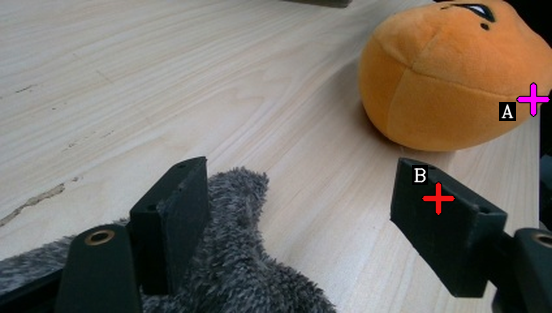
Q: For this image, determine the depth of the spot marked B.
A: 79 mm
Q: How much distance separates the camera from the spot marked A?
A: 172 mm
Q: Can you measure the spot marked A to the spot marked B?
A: 153 mm
